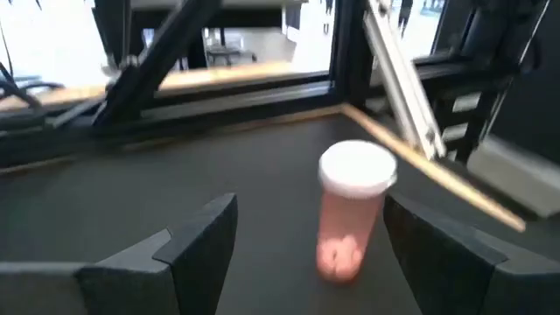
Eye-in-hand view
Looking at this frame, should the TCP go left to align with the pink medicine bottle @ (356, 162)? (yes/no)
No.
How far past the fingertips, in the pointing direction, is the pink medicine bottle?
0.7 centimeters.
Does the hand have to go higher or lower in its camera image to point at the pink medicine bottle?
Up.
